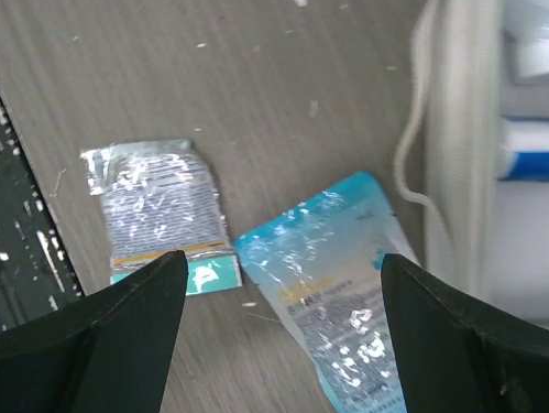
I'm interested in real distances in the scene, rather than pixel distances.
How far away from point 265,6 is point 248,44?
0.080 feet

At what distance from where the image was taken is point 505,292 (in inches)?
9.65

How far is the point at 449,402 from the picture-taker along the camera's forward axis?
0.087 m

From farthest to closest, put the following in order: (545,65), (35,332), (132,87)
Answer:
(132,87) → (545,65) → (35,332)

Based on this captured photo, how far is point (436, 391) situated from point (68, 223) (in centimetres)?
24.5

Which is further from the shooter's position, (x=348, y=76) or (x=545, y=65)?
(x=348, y=76)

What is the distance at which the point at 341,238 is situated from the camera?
9.91 inches

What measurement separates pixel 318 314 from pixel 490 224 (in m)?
0.119

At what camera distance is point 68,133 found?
27.0 centimetres

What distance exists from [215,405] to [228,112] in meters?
0.183

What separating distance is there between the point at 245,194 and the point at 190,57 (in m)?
0.088

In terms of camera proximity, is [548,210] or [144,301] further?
[548,210]

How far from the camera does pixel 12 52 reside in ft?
0.884

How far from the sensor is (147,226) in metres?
0.267

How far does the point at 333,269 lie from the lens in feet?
0.833

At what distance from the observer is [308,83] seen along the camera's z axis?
0.835ft

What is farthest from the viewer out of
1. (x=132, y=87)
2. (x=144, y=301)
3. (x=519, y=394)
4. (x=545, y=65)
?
(x=132, y=87)

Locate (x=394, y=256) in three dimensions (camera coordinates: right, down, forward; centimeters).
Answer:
(3.9, 1.6, 14.0)

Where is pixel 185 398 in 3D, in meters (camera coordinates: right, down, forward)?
(-0.057, 0.122, 0.275)

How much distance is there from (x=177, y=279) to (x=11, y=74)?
211mm

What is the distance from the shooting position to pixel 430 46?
0.215m

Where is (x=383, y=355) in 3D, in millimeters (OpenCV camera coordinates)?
(64, 87, 249)

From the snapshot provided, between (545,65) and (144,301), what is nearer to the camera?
(144,301)
